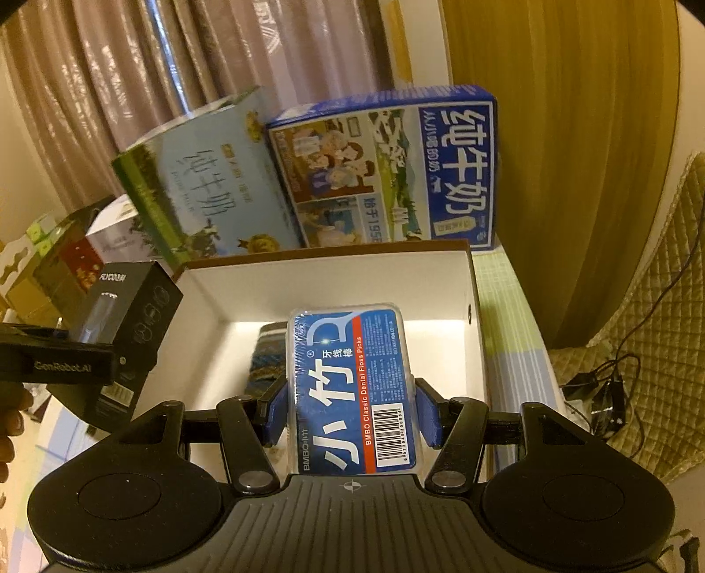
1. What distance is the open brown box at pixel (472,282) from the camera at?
roughly 27.2 cm
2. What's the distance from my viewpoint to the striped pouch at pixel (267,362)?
roughly 36.4 cm
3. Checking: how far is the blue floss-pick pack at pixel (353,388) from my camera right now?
roughly 12.3 cm
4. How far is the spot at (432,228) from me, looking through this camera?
roughly 44.2 cm
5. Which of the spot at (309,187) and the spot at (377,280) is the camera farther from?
the spot at (309,187)
